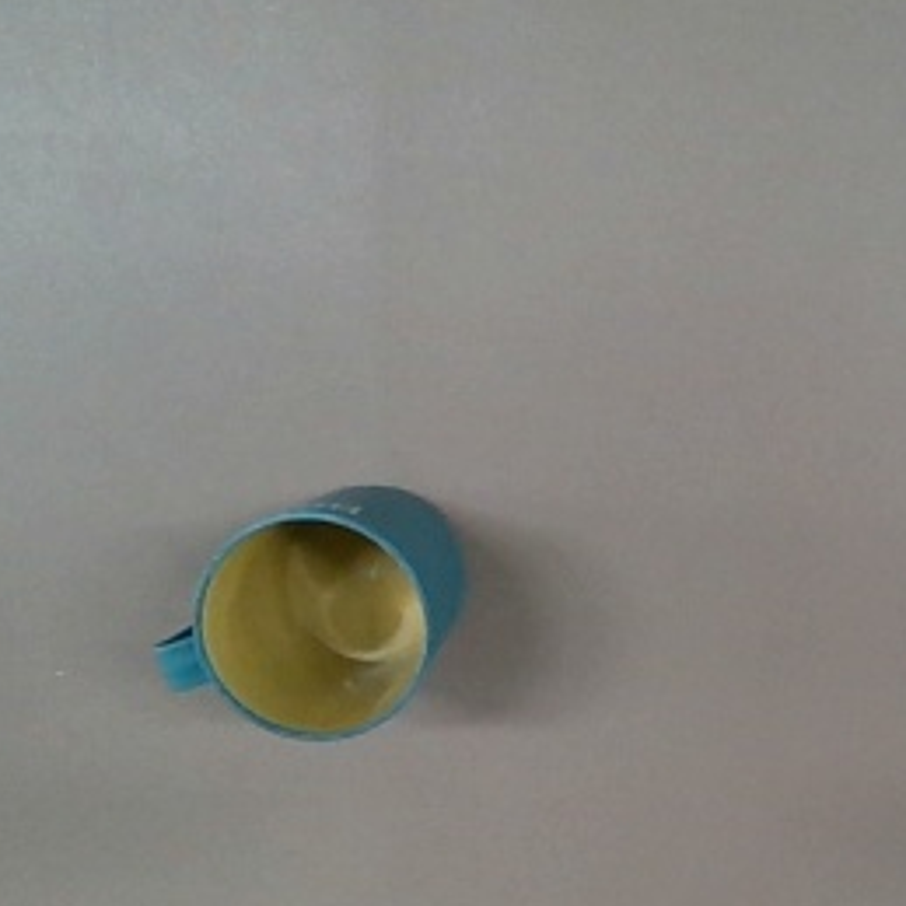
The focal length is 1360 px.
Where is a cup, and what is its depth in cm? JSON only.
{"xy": [330, 599], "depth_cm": 56.3}
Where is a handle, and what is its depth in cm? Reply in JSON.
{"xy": [183, 666], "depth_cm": 51.8}
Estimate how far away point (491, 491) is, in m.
0.550
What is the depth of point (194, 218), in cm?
53.1
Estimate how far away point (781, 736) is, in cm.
56.6
